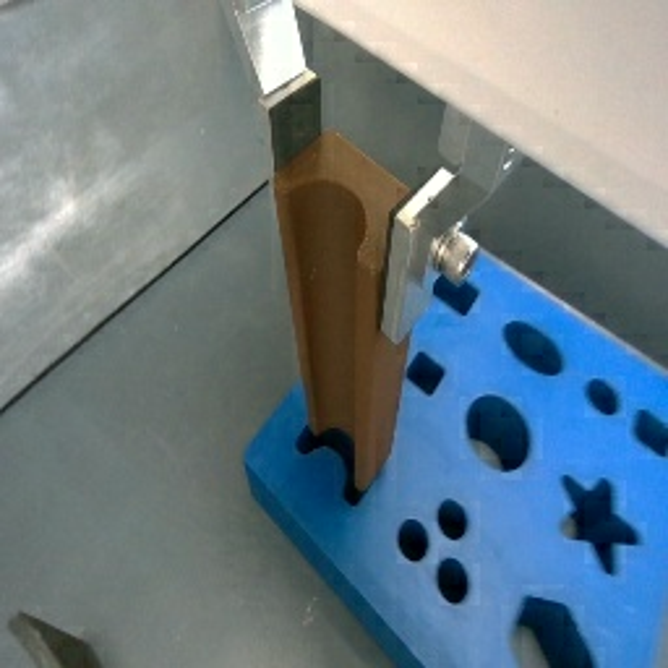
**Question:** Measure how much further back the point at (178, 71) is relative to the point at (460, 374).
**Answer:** 0.125 meters

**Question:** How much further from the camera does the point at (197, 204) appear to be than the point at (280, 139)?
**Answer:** 0.285 meters

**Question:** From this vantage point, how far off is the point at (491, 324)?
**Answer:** 0.313 meters

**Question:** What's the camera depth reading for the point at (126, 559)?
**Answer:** 0.277 meters

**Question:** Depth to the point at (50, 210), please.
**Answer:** 0.351 meters

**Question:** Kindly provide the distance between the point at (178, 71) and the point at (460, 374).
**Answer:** 0.358 meters

